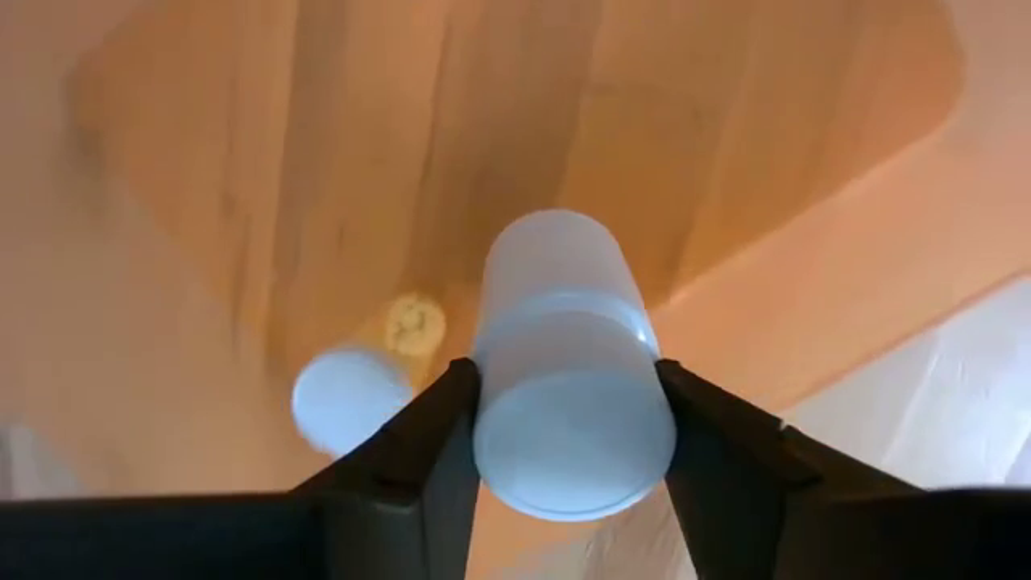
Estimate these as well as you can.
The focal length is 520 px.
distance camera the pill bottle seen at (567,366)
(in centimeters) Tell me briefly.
About 8.2 cm.
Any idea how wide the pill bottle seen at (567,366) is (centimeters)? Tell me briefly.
Somewhere near 3.1 cm.
